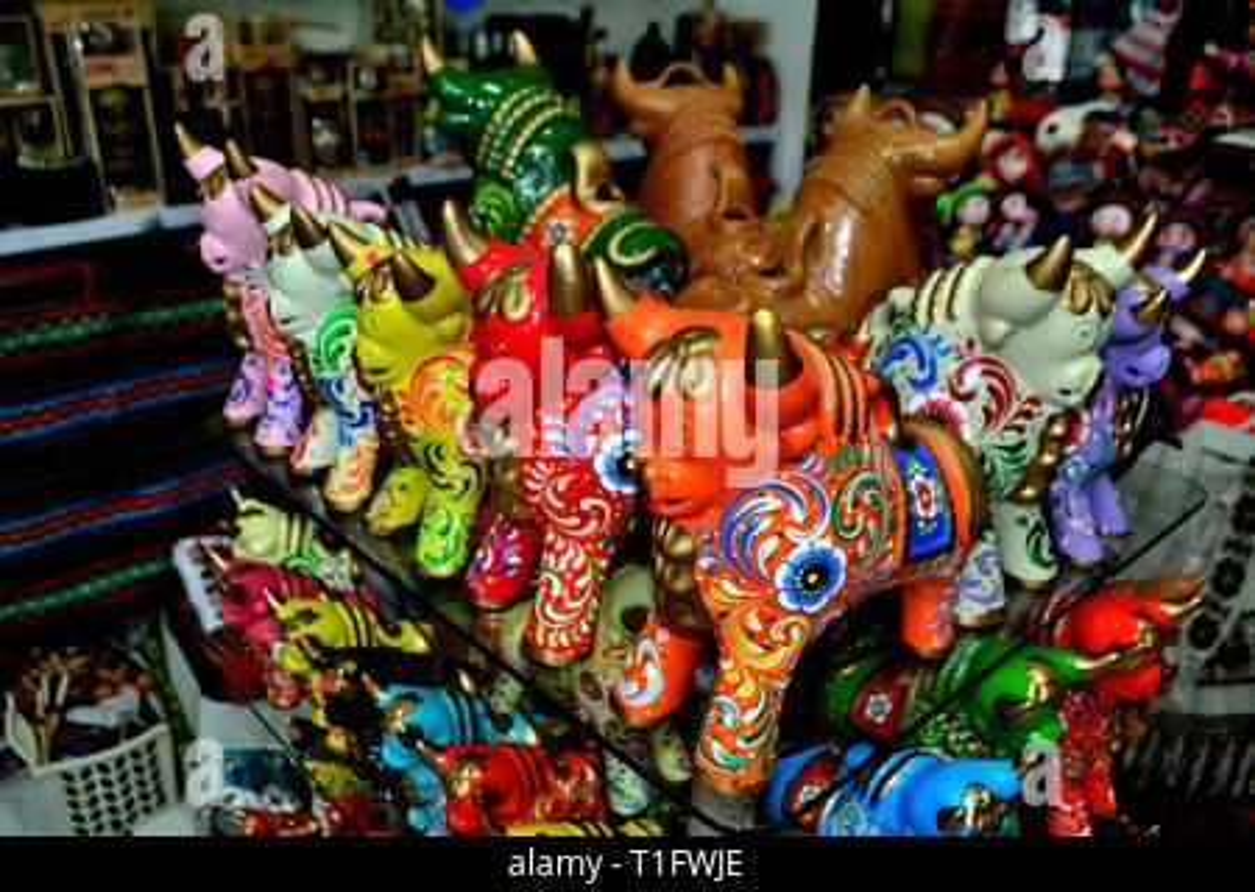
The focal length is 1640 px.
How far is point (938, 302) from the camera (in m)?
0.723
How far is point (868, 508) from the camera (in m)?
0.624
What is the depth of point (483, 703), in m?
0.796
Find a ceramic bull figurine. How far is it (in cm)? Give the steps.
Location: (776, 514)
Edge pixels: (759, 313), (759, 787)
Span in pixels = 787 - 313 = 474 px
Physical span ≈ 17.9 cm
Distance from the camera = focal length × physical span / span in pixels = 1640 × 17.9 / 474 = 61.9 cm
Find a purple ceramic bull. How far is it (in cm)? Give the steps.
Location: (244, 277)
Edge pixels: (235, 143), (271, 452)
Span in pixels = √((271 - 235)² + (452 - 143)²) = 311 px
Physical span ≈ 15.9 cm
Distance from the camera = focal length × physical span / span in pixels = 1640 × 15.9 / 311 = 83.8 cm
